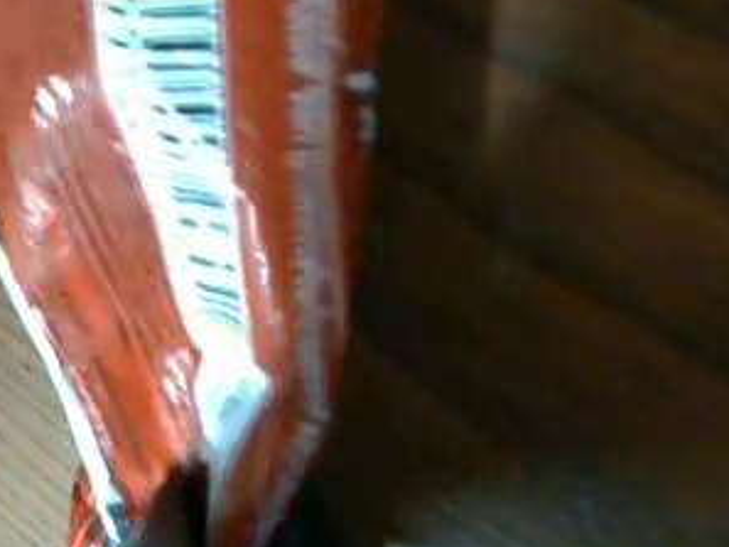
[request] Can you tell how far pixel (330, 212) is from the camera? (in cm) Digits only.
[reply] 7.1
[request] Estimate depth: the barcode at pixel (187, 133). (in cm) Digits only.
[reply] 6.8
[request] please estimate depth for pixel (330, 302)
(in cm) Digits only.
[reply] 7.4
[request] Depth estimate for pixel (386, 28), please. (in cm) Digits only.
[reply] 8.2
[request] the camera and pixel (276, 187) less than 3 cm apart? Answer yes or no.
[reply] No
